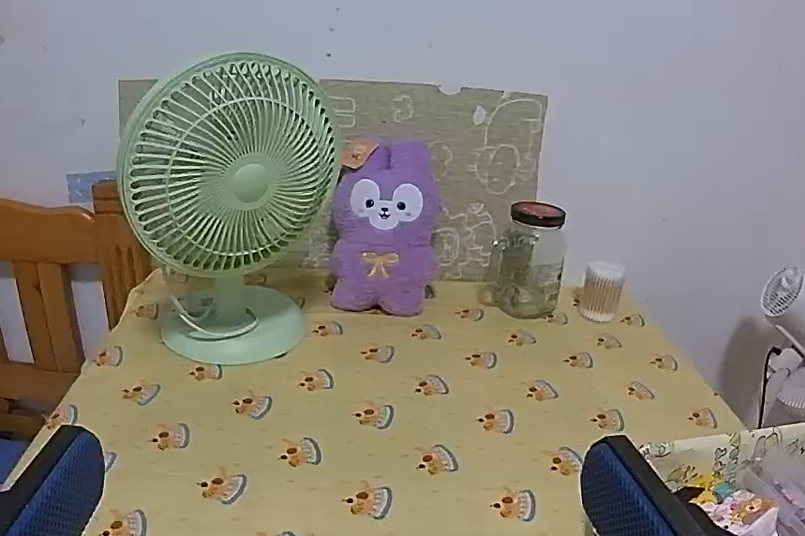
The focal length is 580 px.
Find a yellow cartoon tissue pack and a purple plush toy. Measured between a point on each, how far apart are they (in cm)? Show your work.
Yellow cartoon tissue pack: pixel (699, 463), depth ≈ 33.7 cm
Purple plush toy: pixel (387, 205), depth ≈ 71.9 cm
Offset across the image ≈ 29.2 cm
Depth offset = 71.9 - 33.7 = 38.2 cm
Straight-line distance = sqrt(offset across the image^2 + depth offset^2) = sqrt(29.2^2 + 38.2^2) = 48.1 cm
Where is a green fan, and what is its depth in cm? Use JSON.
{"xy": [231, 146], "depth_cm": 49.7}
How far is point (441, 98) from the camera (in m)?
0.751
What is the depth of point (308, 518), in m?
0.412
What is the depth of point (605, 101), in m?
0.740
